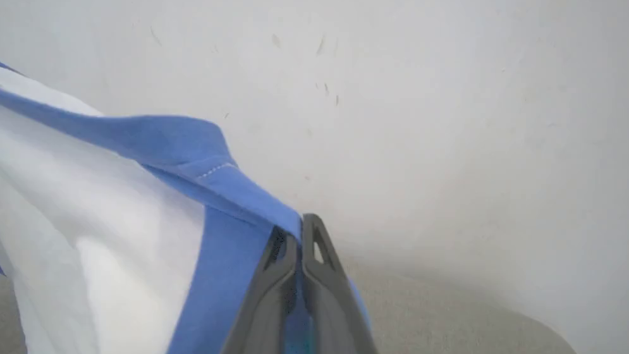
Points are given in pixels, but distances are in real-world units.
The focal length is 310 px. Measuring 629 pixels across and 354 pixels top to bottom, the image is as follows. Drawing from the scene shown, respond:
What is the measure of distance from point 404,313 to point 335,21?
0.377m

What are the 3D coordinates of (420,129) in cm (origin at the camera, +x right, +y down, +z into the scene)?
(14.9, -6.6, 44.9)

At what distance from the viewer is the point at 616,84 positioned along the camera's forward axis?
0.360 m

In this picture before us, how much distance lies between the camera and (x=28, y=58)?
52.7 cm

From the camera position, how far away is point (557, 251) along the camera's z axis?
525mm

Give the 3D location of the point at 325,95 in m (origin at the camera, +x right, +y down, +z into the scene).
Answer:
(0.014, -0.115, 0.449)

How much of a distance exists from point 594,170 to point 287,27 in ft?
1.491

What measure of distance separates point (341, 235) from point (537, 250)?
1.098ft

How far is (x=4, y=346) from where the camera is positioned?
0.923 feet

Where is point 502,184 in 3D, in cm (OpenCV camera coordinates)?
(27.8, 1.1, 47.2)

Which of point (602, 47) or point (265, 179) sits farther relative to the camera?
point (265, 179)

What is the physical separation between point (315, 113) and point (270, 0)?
0.159m

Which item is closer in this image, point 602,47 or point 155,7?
point 602,47

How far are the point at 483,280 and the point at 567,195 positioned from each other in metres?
0.230

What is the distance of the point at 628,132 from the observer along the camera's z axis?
387mm

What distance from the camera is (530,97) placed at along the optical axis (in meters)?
0.391

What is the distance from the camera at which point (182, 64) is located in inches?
18.48

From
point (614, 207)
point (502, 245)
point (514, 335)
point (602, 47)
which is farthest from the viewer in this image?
point (502, 245)

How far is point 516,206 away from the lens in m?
0.490

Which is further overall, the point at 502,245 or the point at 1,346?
the point at 502,245

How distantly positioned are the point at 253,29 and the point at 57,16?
1.101 feet

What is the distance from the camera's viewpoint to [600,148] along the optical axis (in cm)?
40.7

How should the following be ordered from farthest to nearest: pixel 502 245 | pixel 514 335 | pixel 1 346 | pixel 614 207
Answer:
pixel 502 245, pixel 614 207, pixel 514 335, pixel 1 346
